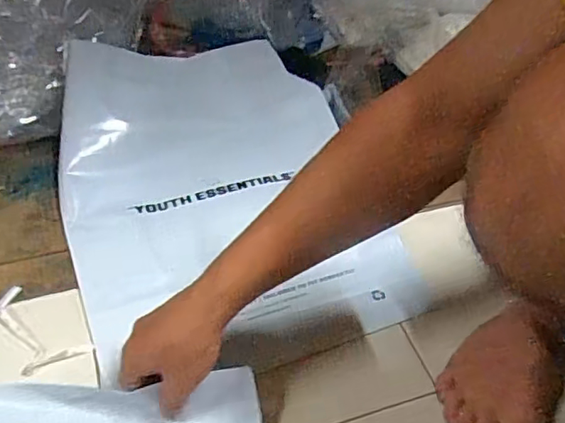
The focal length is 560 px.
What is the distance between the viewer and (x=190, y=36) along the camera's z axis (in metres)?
0.871

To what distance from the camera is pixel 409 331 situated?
0.579m

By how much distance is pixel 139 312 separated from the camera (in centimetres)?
57.0

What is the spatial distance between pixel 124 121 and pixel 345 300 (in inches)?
13.66

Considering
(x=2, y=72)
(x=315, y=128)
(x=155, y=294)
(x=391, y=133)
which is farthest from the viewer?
(x=315, y=128)

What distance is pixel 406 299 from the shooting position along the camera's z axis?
2.020ft

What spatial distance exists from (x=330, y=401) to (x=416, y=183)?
0.232m

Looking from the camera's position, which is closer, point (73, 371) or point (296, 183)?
point (296, 183)

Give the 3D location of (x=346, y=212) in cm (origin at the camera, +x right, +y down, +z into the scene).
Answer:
(4.7, 0.1, 42.1)

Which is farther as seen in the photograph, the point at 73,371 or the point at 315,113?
the point at 315,113

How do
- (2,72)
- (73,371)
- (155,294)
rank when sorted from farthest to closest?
1. (2,72)
2. (155,294)
3. (73,371)

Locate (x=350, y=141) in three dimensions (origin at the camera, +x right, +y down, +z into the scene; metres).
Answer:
(0.049, -0.051, 0.410)

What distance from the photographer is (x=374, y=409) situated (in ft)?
1.725

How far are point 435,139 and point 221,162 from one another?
1.206ft

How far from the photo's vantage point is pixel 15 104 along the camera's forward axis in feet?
2.216

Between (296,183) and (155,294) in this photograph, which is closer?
(296,183)

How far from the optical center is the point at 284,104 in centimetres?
78.2

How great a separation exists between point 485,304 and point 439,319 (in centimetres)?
5.1

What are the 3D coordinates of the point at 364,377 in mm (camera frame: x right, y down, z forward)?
(78, 160, 544)

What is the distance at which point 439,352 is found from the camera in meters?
0.564

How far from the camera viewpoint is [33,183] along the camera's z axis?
65.9 centimetres

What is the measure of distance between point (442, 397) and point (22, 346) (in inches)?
15.69

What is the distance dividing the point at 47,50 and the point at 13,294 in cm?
31.2
